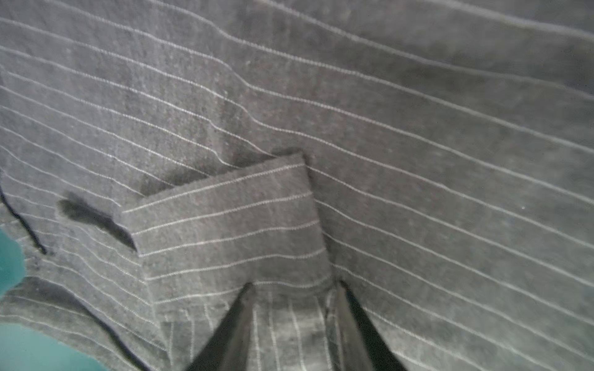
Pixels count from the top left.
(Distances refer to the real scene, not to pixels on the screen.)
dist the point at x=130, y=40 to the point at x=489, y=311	175 millimetres.
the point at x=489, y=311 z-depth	76 millimetres.
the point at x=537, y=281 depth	70 millimetres.
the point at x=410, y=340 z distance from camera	86 millimetres.
